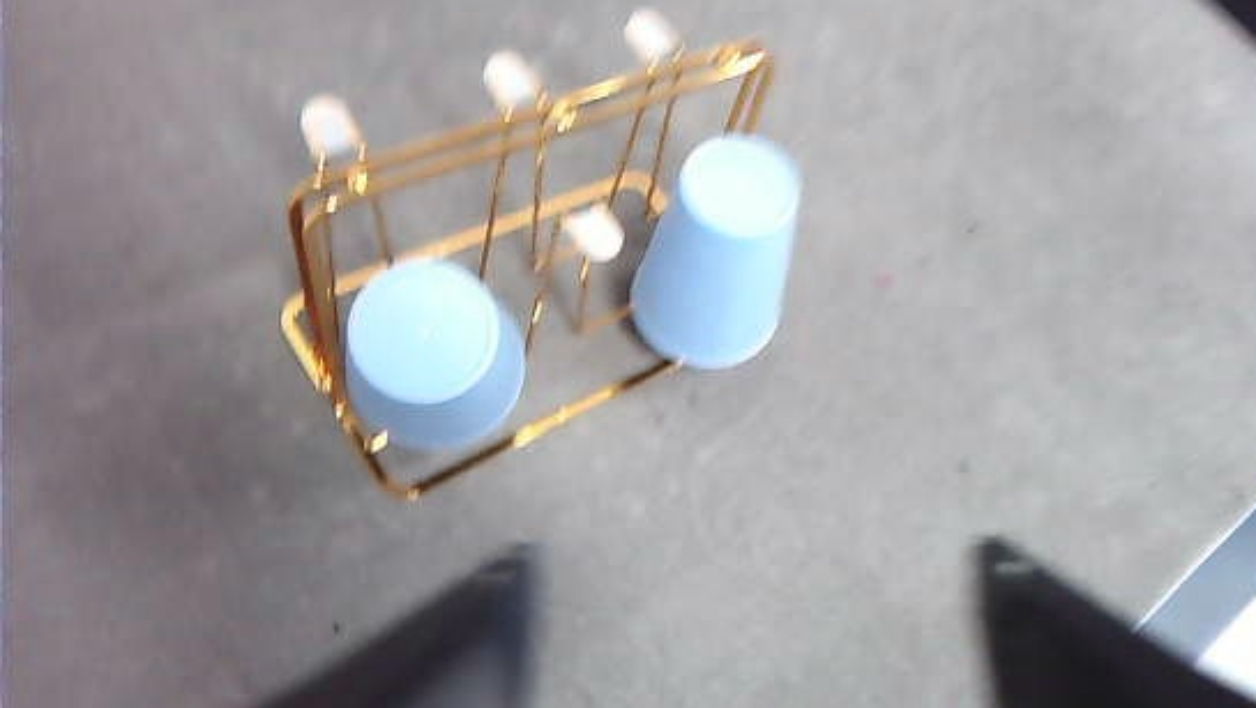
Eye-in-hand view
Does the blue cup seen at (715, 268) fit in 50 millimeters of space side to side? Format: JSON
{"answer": false}
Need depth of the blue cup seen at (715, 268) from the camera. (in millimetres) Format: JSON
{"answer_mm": 495}
